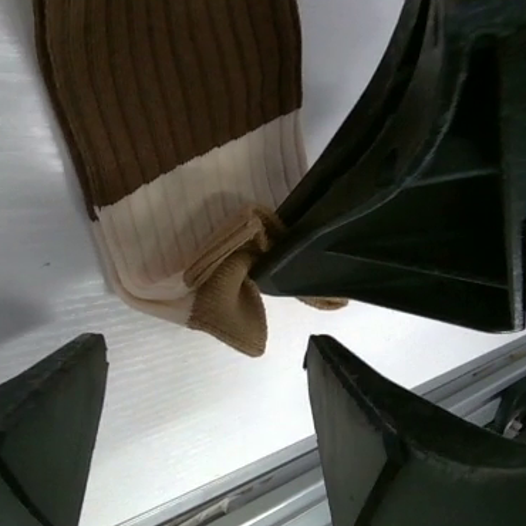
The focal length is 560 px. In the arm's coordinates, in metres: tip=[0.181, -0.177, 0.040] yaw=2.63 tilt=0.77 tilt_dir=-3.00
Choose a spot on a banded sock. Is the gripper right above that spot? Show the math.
Banded sock: at (167, 104)
Going straight down, the gripper lands at: (166, 314)
Gap right in the image ≈ 0.010 m
Gap up in the image ≈ 0.057 m
Image right, in the arm's axes = (cos(yaw), sin(yaw)) = (cos(2.63), sin(2.63)) = (-0.872, 0.490)
Image up, in the arm's axes = (-sin(yaw), cos(yaw)) = (-0.490, -0.872)
Move = gap right * image right + gap up * image up = 0.010 * (-0.872, 0.490) + 0.057 * (-0.490, -0.872) = (-0.037, -0.045) m
New position = tip + move = (0.181, -0.177) + (-0.037, -0.045) = (0.144, -0.222) m
Distance to move = sqrt((-0.037)^2 + (-0.045)^2) = 0.058 m
Lined up (within 0.02 m)? 0.058 >= 0.02, so no
